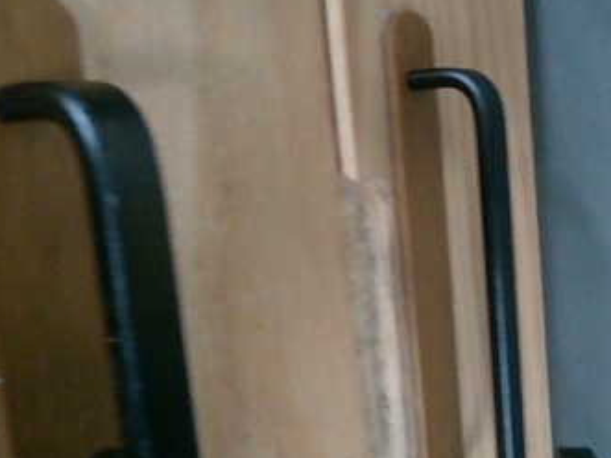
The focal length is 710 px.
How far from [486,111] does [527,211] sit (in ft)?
0.358

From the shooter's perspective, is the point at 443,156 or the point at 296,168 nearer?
the point at 296,168

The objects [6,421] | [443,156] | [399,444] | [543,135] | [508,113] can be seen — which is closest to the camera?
[6,421]

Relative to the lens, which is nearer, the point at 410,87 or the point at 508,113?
the point at 410,87

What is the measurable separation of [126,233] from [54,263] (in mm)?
28

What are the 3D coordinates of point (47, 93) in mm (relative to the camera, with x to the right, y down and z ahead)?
(-45, -24, 129)

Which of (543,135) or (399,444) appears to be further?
(543,135)

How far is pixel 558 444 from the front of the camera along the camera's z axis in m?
0.384

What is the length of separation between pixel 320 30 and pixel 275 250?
2.81 inches

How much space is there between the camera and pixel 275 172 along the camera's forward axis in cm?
20.3

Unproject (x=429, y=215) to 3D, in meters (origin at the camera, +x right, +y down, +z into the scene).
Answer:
(0.046, -0.005, 0.261)

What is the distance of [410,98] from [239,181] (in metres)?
0.088

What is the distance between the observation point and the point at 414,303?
25.1 cm

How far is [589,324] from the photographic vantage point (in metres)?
0.361

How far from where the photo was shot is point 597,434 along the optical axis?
36.9cm

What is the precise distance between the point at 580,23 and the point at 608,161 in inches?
2.75

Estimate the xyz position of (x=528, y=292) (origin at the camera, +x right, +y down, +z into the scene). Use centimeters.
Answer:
(10.9, 3.1, 33.9)

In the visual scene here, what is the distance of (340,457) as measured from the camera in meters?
0.222

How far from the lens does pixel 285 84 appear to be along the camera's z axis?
20.7 centimetres

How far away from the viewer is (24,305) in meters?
0.144

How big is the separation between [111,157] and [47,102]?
0.017m

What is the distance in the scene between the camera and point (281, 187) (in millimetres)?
205

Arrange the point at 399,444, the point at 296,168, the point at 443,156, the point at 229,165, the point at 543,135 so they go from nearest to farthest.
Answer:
the point at 229,165
the point at 296,168
the point at 399,444
the point at 443,156
the point at 543,135
